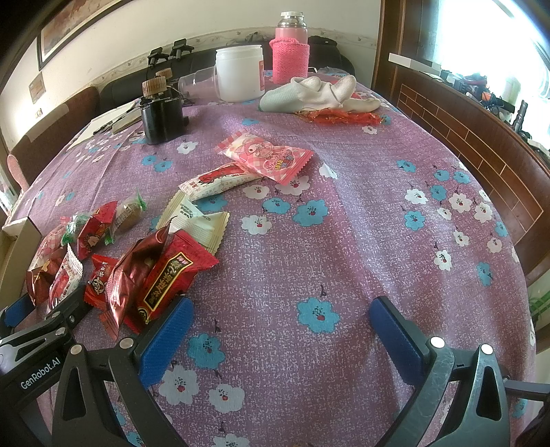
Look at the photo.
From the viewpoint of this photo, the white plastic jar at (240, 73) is 269 millimetres away.
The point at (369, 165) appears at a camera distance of 191 millimetres.
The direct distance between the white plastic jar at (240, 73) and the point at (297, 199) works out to 276 millimetres.
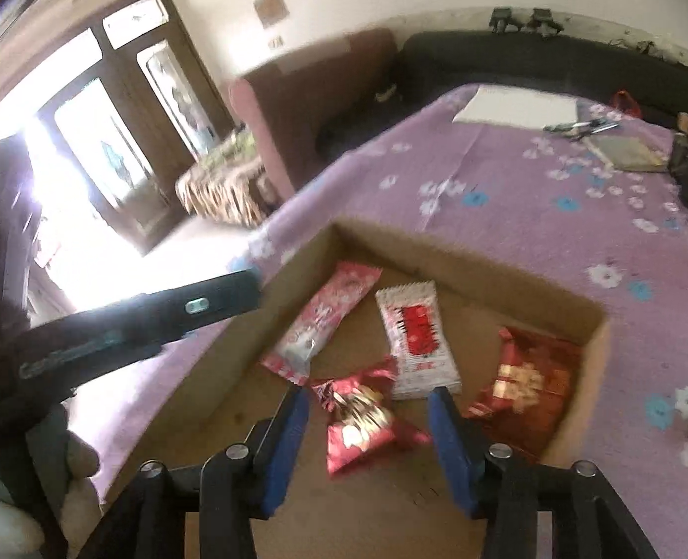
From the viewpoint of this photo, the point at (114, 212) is 2189 millimetres away.
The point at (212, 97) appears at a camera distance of 2517 millimetres.
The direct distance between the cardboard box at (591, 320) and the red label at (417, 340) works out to 98 millimetres.
